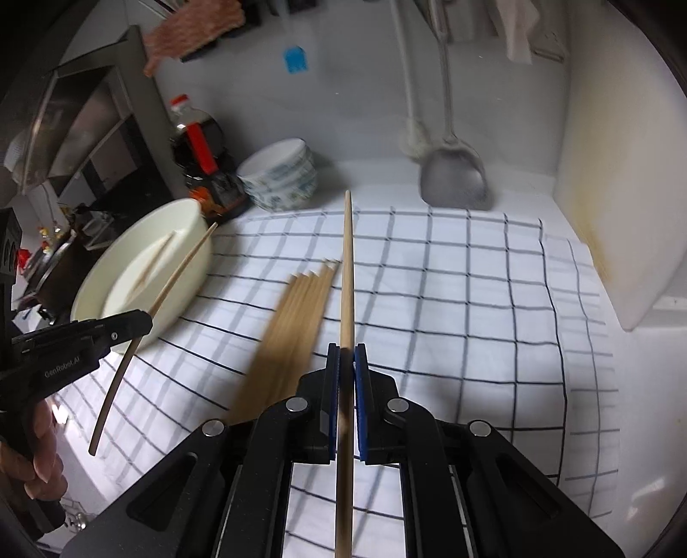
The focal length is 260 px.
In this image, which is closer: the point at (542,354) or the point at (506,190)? For the point at (542,354) versus the point at (506,190), closer to the camera is the point at (542,354).
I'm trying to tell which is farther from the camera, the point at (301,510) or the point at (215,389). Ranking the point at (301,510) and the point at (215,389) by depth, the farther comes out as the point at (215,389).
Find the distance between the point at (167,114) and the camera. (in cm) Along the camera's viewing axis, the point at (167,114) is 36.7 cm out.
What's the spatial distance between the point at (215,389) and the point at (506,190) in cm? The estimated distance from the point at (506,190) to the point at (215,389) is 48.6 cm.
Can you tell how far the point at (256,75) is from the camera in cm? The camera's distance to the point at (256,75) comes out to 30.4 cm.
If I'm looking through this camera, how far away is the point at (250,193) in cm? The point at (250,193) lies at roughly 36.1 cm from the camera.
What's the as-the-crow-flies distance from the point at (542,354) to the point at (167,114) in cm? The actual distance between the point at (542,354) and the point at (167,114) is close to 72.0 cm.
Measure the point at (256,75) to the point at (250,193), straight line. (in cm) Measured in 3D, the distance from the point at (256,75) to the point at (250,193) is 21.5 cm.
